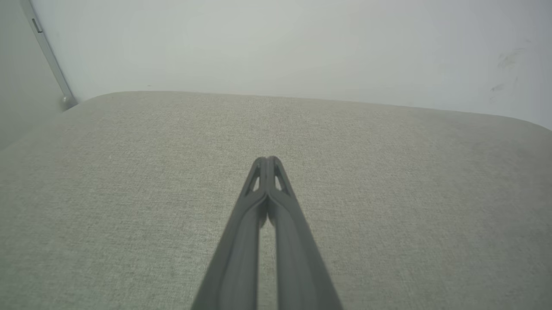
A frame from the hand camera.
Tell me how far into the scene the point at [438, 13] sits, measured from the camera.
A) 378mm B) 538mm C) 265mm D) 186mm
B)

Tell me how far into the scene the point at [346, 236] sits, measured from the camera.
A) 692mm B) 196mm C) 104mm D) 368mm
B)

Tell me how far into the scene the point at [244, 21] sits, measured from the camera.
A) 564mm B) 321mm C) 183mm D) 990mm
A)

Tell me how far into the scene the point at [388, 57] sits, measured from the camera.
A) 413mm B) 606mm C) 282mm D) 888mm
B)

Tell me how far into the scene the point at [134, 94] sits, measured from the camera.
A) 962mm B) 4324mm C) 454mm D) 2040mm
C)

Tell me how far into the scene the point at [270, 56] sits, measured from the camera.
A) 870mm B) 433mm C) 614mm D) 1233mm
C)

